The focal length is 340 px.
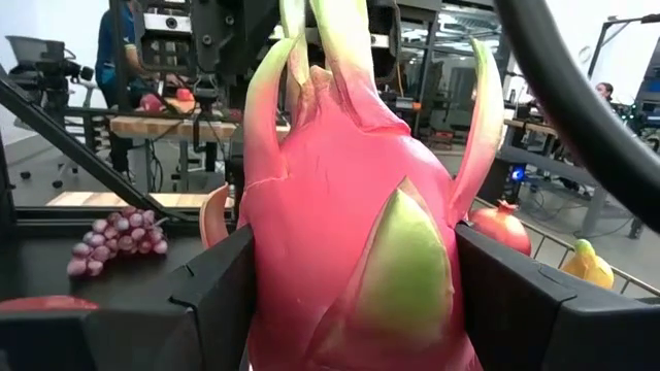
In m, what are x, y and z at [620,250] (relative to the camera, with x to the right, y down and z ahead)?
(2.193, 0.516, 2.484)

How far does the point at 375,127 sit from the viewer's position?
4.08 inches

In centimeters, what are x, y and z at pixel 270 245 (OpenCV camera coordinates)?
(-1.6, 1.8, 9.3)

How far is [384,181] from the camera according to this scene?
9.5 cm

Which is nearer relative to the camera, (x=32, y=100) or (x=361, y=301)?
(x=361, y=301)

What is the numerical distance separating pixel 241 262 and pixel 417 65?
5.062 meters

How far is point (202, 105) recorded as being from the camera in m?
1.466

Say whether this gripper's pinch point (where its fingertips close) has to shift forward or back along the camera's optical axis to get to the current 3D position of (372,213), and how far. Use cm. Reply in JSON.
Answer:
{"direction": "back", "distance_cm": 1.9}

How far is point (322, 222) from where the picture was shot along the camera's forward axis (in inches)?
3.57

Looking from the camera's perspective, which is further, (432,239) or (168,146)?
(168,146)

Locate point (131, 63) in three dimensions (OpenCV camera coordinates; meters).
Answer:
(-0.925, -0.560, 1.563)

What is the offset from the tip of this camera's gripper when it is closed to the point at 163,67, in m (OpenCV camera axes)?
(-0.115, -0.091, 0.102)

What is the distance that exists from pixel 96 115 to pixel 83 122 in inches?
2.48

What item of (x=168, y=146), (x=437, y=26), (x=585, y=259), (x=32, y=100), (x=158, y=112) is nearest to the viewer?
(x=585, y=259)

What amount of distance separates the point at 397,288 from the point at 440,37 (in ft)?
17.398

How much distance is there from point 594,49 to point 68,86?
172.52 inches

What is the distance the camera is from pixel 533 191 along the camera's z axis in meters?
3.459

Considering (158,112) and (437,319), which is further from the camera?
(158,112)

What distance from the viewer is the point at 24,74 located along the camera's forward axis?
1.186 m

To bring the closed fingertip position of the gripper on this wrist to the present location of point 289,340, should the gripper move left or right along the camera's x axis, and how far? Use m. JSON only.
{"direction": "left", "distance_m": 0.021}

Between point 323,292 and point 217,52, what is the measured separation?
16.9 centimetres

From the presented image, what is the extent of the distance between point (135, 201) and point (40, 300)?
0.641 ft

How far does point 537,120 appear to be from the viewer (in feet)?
10.651

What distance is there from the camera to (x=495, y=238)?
34.8 cm

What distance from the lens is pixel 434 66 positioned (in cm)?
478.5

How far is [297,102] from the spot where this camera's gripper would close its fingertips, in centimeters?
5.0

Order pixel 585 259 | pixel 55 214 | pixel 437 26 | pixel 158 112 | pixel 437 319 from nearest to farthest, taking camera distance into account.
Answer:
pixel 437 319 → pixel 585 259 → pixel 55 214 → pixel 158 112 → pixel 437 26
